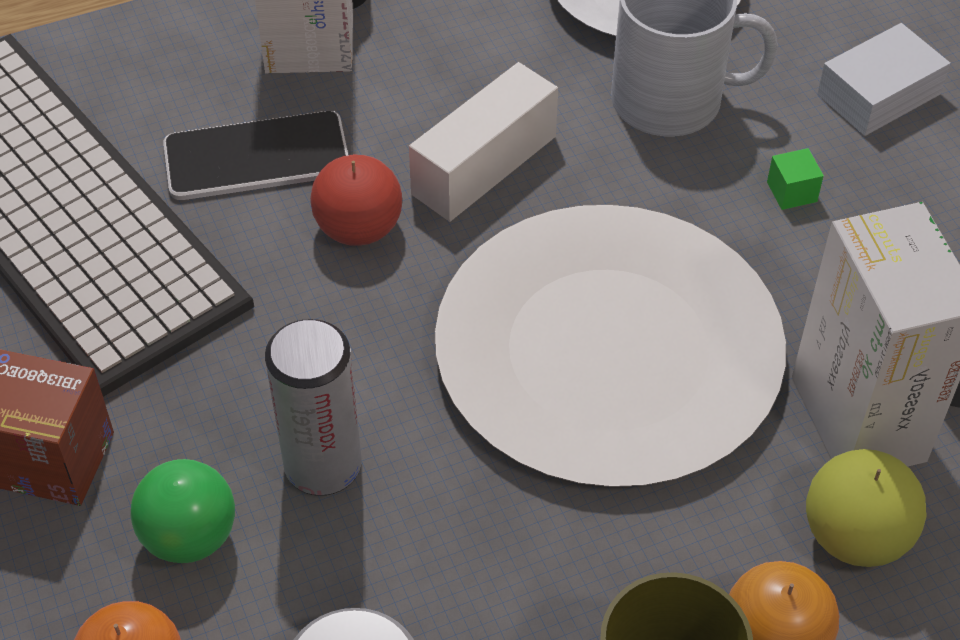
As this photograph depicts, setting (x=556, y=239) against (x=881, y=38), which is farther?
(x=881, y=38)

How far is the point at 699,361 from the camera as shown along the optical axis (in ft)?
3.88

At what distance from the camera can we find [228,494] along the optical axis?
1067 mm

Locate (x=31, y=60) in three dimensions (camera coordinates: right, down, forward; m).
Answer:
(-0.366, -0.212, 1.355)

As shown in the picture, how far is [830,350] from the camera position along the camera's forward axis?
1.10 meters

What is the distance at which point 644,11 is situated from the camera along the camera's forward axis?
1325 millimetres

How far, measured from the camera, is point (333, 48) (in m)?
1.34

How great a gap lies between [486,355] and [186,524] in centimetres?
25.5

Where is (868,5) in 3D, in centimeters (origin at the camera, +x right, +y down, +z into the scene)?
(33.1, -26.8, 141.6)

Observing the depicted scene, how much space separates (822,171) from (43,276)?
0.60 meters

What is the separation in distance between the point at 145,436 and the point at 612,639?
369mm

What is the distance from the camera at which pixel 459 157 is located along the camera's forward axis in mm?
1233

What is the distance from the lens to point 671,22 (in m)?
1.34

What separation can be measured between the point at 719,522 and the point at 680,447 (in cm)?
5.8

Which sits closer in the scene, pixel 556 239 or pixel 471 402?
pixel 471 402

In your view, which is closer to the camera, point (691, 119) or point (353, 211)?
point (353, 211)

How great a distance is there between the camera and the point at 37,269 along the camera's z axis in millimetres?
1217
